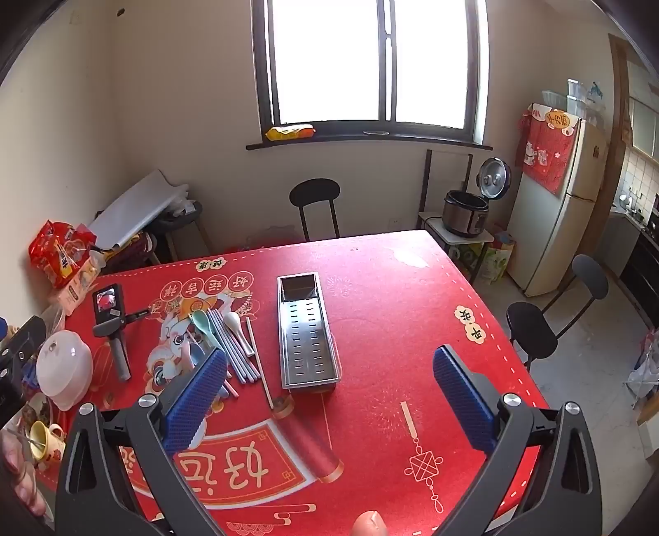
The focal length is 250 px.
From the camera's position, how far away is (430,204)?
1.606 m

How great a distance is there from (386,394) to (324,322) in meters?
0.190

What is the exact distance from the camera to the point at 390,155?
53.25 inches

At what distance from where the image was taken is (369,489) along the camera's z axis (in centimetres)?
28.1

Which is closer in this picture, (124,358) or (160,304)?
(124,358)

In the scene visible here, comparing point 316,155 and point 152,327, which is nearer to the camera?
point 152,327

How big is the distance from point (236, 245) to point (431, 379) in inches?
55.20

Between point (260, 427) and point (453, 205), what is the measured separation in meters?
1.401

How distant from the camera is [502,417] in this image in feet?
0.206

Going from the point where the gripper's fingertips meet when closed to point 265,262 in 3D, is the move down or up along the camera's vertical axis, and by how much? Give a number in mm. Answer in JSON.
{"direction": "up", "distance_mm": 73}

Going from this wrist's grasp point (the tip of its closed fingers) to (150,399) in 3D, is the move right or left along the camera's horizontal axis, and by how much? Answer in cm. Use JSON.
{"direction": "left", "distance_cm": 6.5}

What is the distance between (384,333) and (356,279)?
0.182 meters

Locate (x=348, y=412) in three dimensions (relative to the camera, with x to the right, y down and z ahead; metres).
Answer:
(0.036, 0.238, 0.389)

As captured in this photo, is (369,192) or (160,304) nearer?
(160,304)

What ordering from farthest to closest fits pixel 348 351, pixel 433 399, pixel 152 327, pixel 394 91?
1. pixel 394 91
2. pixel 152 327
3. pixel 348 351
4. pixel 433 399

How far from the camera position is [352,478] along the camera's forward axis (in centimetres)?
29.8

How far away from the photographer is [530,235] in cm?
139.6

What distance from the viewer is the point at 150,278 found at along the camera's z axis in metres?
0.686

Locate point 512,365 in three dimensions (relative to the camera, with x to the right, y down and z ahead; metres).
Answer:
(0.399, 0.196, 0.416)

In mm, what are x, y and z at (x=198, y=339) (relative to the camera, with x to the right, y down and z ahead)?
(-296, 149, 514)

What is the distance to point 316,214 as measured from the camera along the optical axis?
1516 mm

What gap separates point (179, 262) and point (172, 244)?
567 millimetres

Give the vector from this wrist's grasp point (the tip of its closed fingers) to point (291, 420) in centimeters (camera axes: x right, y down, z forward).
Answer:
(-6.3, 21.4, 25.1)

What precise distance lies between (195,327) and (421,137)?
1493 mm

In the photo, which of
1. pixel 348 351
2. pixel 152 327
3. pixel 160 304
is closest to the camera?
pixel 348 351

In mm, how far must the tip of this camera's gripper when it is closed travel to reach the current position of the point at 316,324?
419

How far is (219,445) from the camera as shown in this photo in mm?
334
